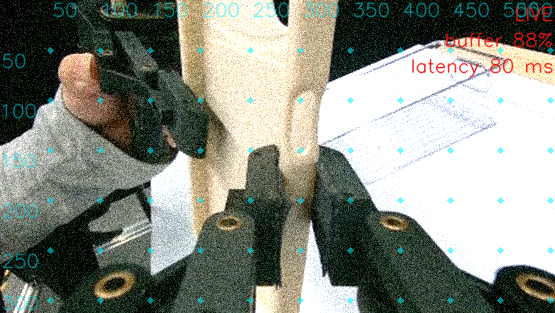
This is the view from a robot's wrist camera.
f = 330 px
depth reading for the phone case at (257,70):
0.102 m.
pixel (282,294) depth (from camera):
0.103 m.
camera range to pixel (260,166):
0.088 m.
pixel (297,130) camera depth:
0.083 m.
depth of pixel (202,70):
0.163 m.
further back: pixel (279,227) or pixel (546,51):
Pixel (546,51).
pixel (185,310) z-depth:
0.047 m.
